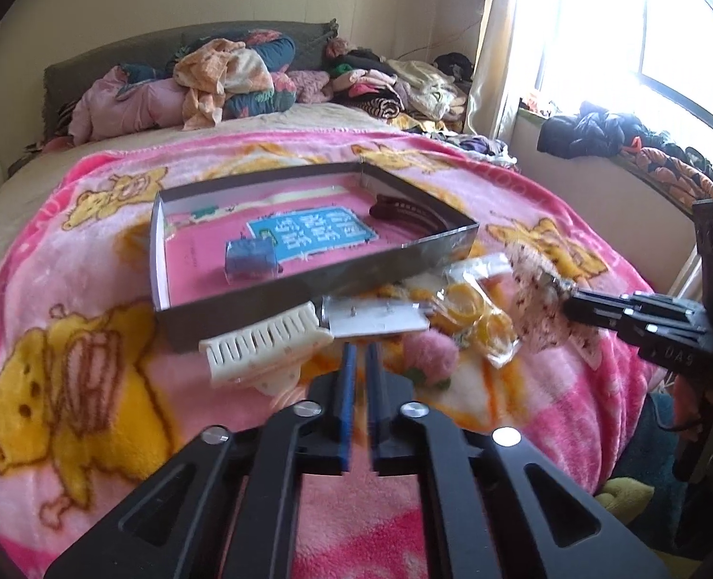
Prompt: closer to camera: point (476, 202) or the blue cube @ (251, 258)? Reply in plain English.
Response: In this photo, of point (476, 202) and the blue cube @ (251, 258), the one closer to the camera is the blue cube @ (251, 258).

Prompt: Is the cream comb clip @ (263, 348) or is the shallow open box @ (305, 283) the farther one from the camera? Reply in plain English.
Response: Comparing the cream comb clip @ (263, 348) with the shallow open box @ (305, 283), the object at greater depth is the shallow open box.

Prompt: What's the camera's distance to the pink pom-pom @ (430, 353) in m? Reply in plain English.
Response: The pink pom-pom @ (430, 353) has a depth from the camera of 0.173 m.

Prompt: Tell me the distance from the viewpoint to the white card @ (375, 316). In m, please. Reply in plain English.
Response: From where the picture was taken, the white card @ (375, 316) is about 0.206 m away.

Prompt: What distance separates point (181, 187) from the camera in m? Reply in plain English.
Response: The camera is separated from point (181, 187) by 0.300 m.

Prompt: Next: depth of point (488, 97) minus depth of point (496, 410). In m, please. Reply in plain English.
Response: Depth-wise, point (488, 97) exceeds point (496, 410) by 1.307 m.

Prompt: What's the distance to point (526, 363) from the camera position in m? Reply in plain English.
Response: Point (526, 363) has a depth from the camera of 0.210 m.

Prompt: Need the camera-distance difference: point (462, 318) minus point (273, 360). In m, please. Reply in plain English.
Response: From the viewpoint, point (462, 318) is farther than point (273, 360) by approximately 0.073 m.

